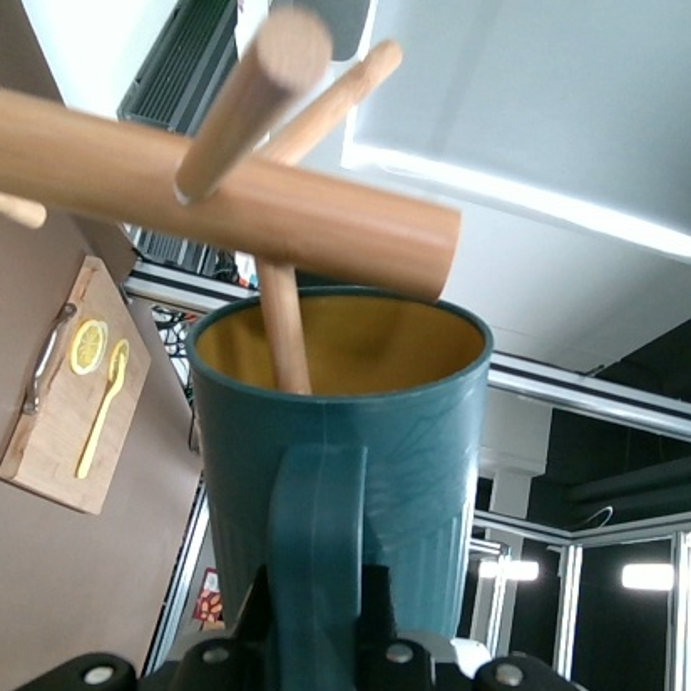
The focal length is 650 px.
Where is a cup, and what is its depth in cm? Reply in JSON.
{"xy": [337, 479], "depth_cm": 13.0}
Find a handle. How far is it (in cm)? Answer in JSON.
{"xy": [285, 61], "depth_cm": 7.6}
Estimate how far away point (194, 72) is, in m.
0.721
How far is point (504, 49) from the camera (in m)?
2.533
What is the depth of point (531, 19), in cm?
237.6
